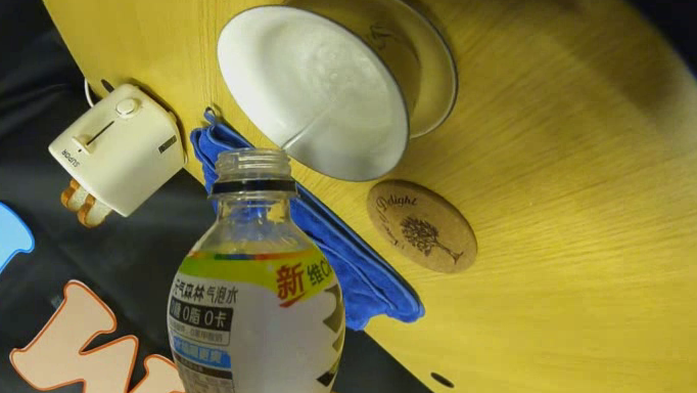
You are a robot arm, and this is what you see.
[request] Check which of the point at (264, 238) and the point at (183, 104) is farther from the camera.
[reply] The point at (183, 104) is more distant.
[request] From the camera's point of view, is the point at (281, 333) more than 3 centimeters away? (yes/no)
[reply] yes
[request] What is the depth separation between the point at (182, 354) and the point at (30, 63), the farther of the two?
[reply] Something like 38.3 centimeters.
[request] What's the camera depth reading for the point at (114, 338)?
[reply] Around 46.8 centimeters.
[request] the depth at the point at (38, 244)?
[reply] Estimated at 43.3 centimeters.
